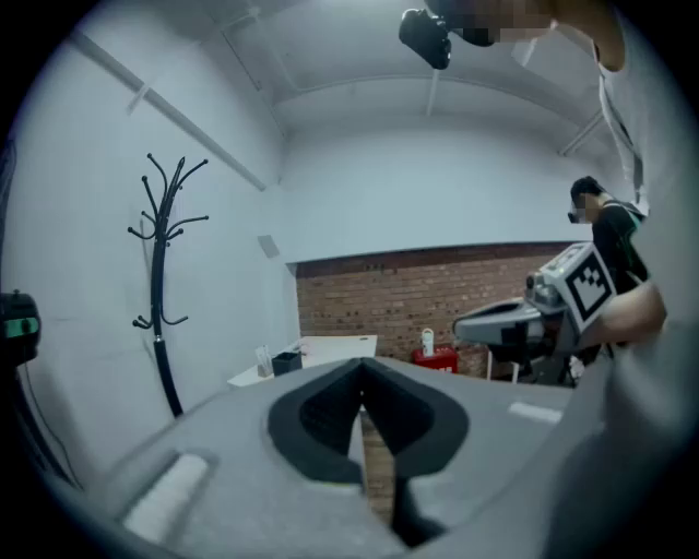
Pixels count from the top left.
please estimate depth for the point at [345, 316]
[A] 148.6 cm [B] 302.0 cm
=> [A]
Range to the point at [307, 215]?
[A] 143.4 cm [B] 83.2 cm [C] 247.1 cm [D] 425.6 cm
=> [A]
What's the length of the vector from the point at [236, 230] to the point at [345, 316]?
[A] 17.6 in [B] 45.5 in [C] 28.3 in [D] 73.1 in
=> [B]
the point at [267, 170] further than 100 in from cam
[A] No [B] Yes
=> [A]
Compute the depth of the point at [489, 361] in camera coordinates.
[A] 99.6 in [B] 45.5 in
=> [B]
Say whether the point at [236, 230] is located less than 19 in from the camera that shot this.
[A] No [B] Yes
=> [A]
